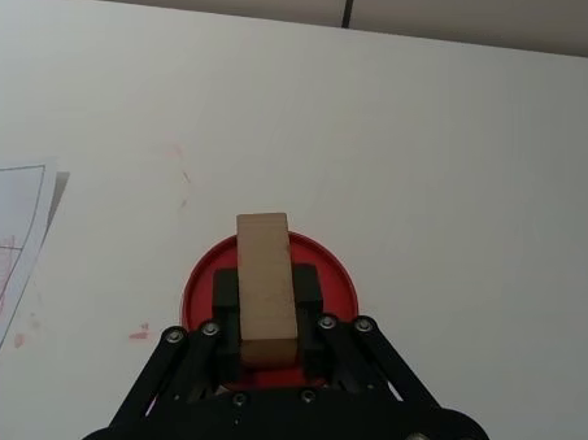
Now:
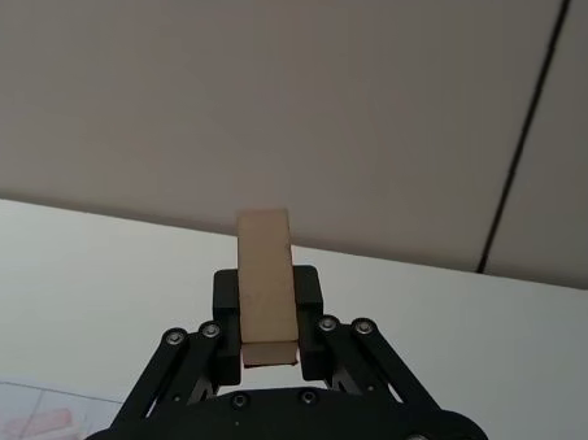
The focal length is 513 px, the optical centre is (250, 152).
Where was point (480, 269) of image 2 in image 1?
[345, 23]
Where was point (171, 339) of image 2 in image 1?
on the gripper
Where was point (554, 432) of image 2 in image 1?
[398, 169]
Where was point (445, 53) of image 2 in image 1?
out of view
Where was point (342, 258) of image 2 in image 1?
[182, 11]
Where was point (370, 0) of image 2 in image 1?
out of view
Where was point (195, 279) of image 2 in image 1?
out of view
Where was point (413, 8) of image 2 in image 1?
out of view
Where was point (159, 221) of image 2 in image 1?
out of view
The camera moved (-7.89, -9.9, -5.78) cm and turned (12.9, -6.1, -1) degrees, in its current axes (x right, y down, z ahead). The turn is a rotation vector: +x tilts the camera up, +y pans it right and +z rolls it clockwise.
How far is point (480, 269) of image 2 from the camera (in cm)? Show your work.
Same point in image 1: (345, 23)
Lens distortion: small
Corrected for the turn = (345, 23) rotated by (-12.9, 6.1, 1) degrees = (401, 142)
Disparity in y = 142 - 269 = -127 px
Pixels from centre = 142 - 152 = -10 px
Depth = (focal length × move down - pixels from centre × move ahead) / disparity = (513 × (-9.9) - (-10) × (-5.78)) / (-127) = (-5078.7 - 57.8) / (-127) = -5136.5 / (-127) = 40.4 cm
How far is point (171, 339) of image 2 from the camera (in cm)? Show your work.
Same point in image 1: it moves with the camera, so can't triangulate
Depth ≈ 14.7 cm
